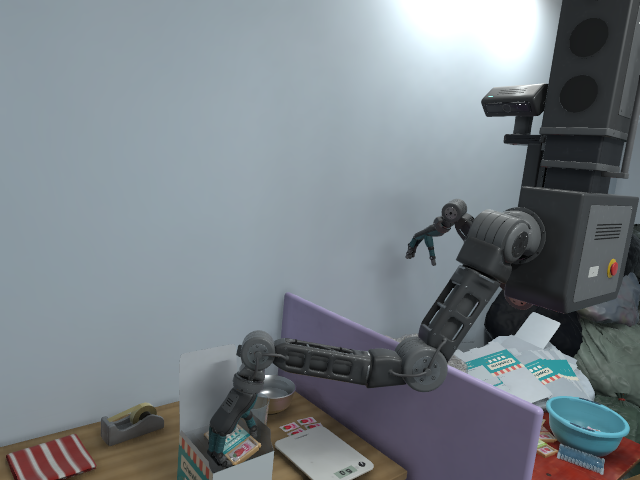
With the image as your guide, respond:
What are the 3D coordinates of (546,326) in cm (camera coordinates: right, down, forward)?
(109.4, 41.8, 232.9)

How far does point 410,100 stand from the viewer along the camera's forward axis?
1.869m

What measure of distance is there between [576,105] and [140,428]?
4.355 ft

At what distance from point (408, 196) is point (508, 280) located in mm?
888

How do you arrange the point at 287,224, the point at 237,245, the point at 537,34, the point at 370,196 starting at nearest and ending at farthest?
1. the point at 237,245
2. the point at 287,224
3. the point at 370,196
4. the point at 537,34

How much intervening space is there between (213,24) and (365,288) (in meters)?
1.086

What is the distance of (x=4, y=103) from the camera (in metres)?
1.054

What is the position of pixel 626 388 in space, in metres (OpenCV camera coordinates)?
(1.392, 0.675, 2.190)

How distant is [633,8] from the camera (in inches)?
39.46

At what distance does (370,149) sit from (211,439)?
116.1 centimetres

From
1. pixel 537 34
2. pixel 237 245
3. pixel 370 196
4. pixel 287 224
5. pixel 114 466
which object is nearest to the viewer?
pixel 114 466

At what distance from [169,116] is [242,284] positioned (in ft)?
1.820

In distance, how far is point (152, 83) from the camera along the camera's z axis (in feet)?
4.082

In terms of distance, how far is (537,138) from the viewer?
3.932 feet

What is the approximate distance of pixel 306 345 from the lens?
1038 mm

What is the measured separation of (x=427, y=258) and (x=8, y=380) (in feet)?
5.185

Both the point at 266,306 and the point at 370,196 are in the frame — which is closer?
the point at 266,306

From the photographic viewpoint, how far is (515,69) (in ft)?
7.502

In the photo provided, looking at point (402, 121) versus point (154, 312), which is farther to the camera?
point (402, 121)

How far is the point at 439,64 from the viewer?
193.6 centimetres

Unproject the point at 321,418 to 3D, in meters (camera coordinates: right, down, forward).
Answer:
(0.004, 0.534, 1.442)

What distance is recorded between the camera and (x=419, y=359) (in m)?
1.006

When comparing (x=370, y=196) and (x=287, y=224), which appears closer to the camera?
(x=287, y=224)
